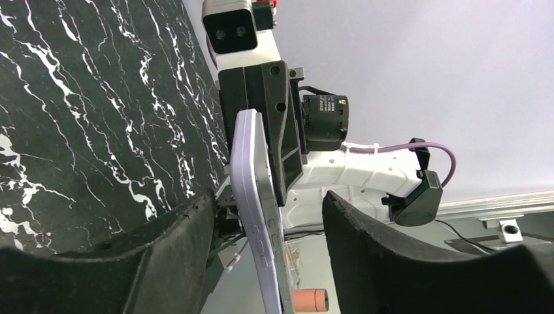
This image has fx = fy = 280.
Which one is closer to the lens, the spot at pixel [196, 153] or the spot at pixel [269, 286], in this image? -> the spot at pixel [269, 286]
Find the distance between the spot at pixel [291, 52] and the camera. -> 67.7 cm
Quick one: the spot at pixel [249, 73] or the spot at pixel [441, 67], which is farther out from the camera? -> the spot at pixel [441, 67]
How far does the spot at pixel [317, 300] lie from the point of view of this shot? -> 81.5 cm
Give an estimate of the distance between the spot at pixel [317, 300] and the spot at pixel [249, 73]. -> 76.6 cm
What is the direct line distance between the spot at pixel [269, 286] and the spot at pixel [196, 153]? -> 43.7 cm
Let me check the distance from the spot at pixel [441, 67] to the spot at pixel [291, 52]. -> 34.2 cm
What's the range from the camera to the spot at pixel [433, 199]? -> 40.6 cm
